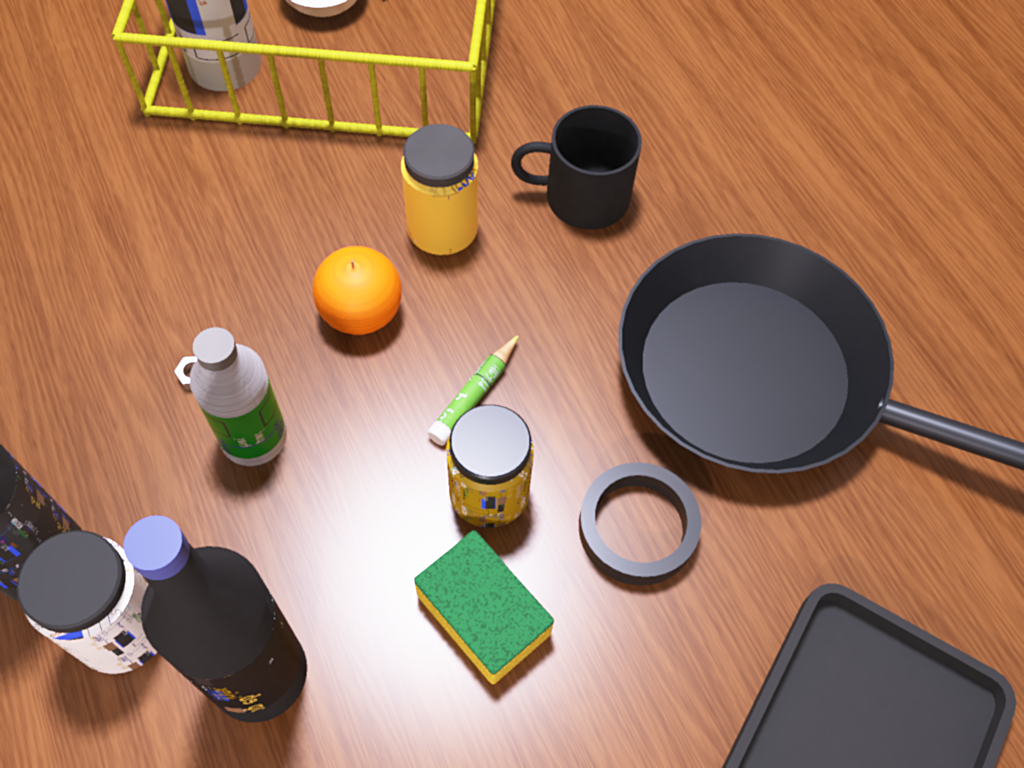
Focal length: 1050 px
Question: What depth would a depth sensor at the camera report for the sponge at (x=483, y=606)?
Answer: roughly 809 mm

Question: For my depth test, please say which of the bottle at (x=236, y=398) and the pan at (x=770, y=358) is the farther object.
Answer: the pan

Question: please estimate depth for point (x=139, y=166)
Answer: roughly 1046 mm

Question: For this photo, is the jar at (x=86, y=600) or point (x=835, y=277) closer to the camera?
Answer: the jar at (x=86, y=600)

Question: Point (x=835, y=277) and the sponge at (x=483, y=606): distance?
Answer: roughly 442 mm

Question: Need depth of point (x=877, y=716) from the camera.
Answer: roughly 814 mm

